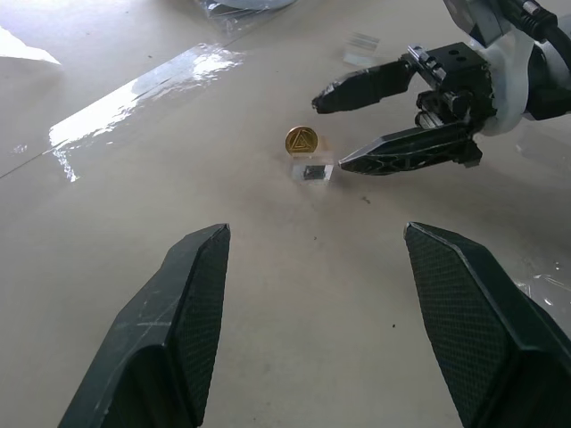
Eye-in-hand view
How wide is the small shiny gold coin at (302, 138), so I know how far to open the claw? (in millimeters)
24 millimeters
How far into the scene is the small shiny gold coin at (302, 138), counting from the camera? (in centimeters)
Looks like 26 centimeters.
